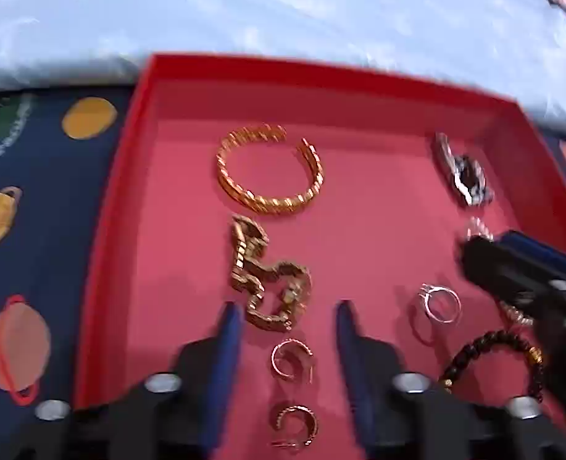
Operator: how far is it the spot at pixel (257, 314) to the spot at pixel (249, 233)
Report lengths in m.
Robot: 0.040
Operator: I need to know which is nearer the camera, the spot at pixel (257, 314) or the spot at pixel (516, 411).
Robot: spot at pixel (516, 411)
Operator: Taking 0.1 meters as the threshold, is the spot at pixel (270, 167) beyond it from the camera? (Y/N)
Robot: Y
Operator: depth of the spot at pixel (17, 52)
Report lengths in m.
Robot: 0.186
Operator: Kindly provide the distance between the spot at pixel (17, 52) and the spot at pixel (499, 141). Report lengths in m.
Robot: 0.342
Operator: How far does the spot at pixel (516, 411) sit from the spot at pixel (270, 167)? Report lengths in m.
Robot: 0.174
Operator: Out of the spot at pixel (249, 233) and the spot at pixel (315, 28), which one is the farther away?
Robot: spot at pixel (315, 28)
